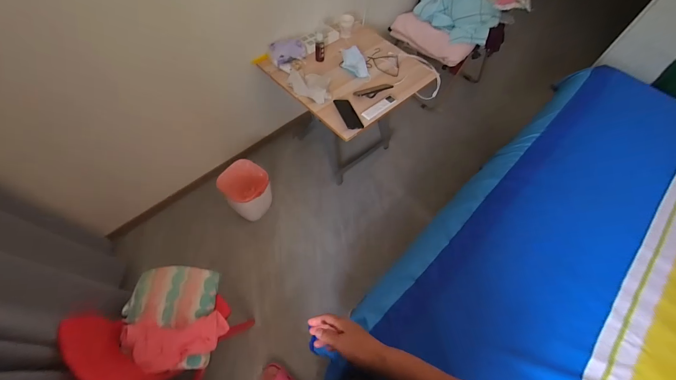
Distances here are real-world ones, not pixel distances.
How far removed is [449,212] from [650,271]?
2.033 ft

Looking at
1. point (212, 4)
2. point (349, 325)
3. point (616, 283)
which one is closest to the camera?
point (349, 325)

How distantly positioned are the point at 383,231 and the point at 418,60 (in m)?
0.891

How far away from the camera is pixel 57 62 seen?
1.063m

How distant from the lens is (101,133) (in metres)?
1.261

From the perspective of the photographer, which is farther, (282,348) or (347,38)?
(347,38)

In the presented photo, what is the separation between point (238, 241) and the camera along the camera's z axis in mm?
1431

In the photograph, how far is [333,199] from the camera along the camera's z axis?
64.91 inches

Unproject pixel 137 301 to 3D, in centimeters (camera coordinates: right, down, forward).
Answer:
(-69.9, 38.8, 102.8)

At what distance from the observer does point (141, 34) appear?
122.0 cm

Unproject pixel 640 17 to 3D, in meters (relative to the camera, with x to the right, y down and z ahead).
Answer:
(1.703, -0.974, 1.658)

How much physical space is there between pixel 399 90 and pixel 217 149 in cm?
98.0

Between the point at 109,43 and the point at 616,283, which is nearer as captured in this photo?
the point at 616,283

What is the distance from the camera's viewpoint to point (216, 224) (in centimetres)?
143.0

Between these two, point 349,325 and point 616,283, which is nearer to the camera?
point 349,325

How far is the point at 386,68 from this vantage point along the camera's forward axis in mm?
1378

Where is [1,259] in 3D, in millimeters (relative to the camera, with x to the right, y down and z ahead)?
(-931, 193, 817)

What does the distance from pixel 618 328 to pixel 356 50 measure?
1.343 m

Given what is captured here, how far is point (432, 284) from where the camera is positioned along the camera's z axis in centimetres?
97.2

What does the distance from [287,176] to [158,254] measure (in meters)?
0.716

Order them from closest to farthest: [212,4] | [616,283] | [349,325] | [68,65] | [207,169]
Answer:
[349,325]
[616,283]
[68,65]
[212,4]
[207,169]

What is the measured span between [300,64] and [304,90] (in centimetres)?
22.6

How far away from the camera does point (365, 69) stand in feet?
4.376
